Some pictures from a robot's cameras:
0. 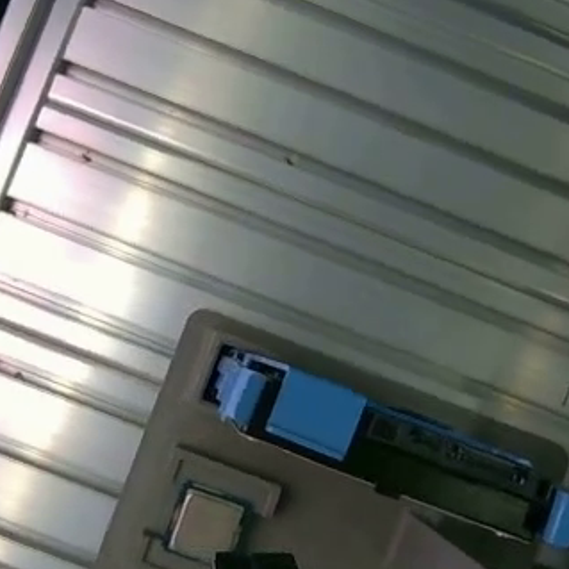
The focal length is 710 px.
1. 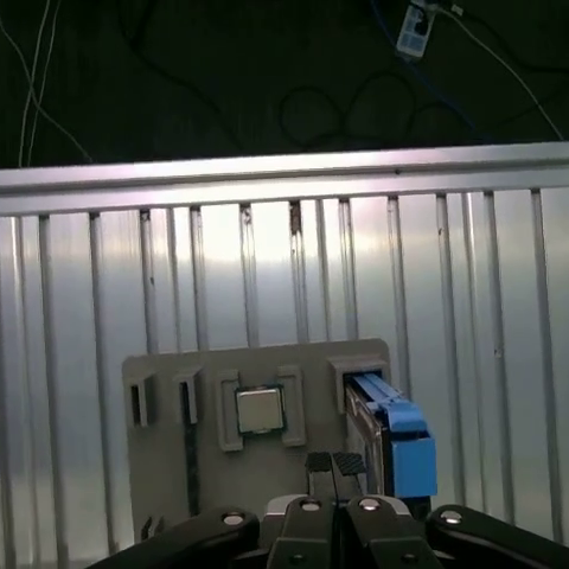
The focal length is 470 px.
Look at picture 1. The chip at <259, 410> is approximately 1.3 inches in width.
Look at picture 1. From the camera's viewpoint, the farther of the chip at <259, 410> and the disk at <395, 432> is the chip.
